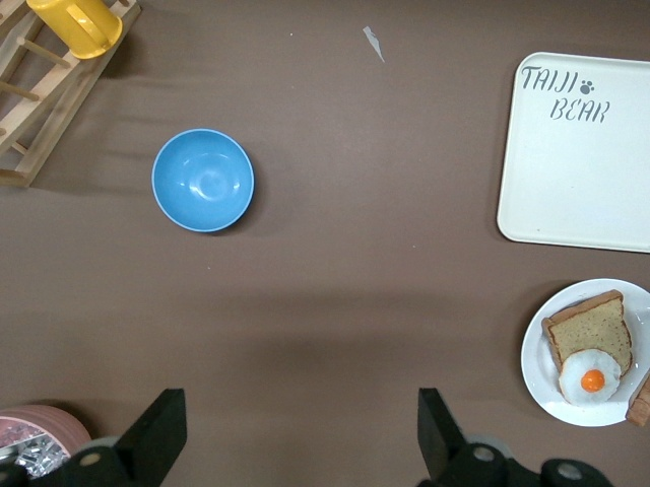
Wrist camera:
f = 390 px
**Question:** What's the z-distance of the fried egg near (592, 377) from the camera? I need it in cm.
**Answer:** 55.7 centimetres.

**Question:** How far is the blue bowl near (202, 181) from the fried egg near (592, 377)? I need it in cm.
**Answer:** 62.5 centimetres.

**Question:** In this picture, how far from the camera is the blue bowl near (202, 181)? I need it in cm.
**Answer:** 56.4 centimetres.

